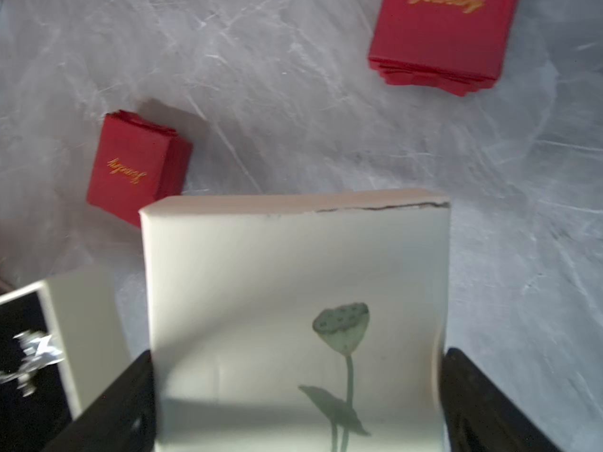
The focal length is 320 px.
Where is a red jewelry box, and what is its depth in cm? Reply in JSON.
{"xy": [142, 151], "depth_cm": 29.1}
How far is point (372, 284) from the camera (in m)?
0.090
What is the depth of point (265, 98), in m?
0.291
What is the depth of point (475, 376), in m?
0.081
